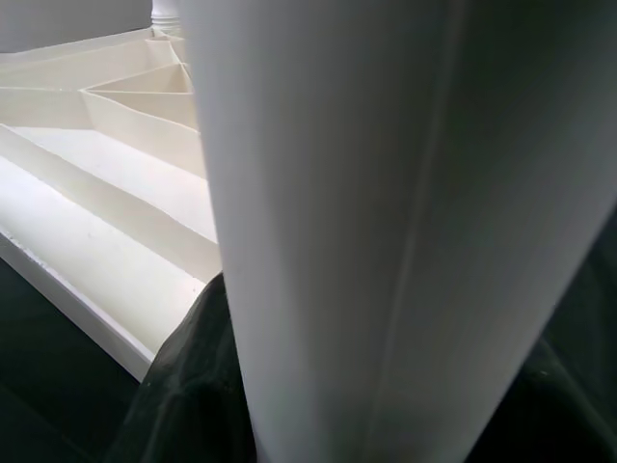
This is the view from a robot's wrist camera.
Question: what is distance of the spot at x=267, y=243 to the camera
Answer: 60 mm or so.

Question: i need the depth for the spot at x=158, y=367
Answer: Roughly 61 mm.

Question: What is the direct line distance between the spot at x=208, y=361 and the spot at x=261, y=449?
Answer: The distance is about 20 mm.

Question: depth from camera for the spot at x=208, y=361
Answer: 59 mm.

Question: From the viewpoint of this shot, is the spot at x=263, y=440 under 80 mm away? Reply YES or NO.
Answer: YES.

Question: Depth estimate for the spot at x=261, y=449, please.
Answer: Approximately 65 mm.

